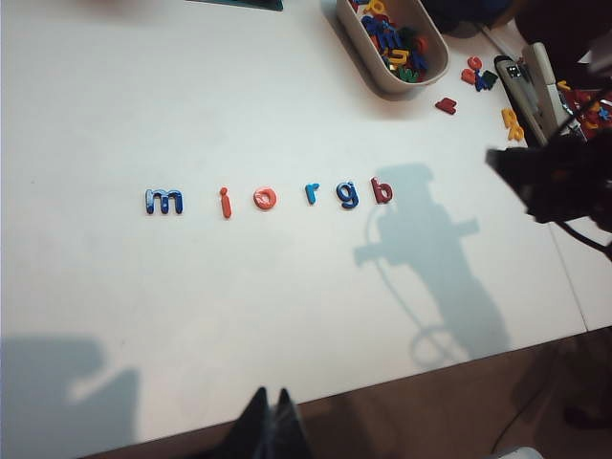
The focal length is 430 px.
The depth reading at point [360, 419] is 1222mm.
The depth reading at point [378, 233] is 518mm.
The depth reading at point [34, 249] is 380mm.
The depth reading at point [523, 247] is 599mm.
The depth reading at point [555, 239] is 627mm.
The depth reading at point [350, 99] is 575mm.
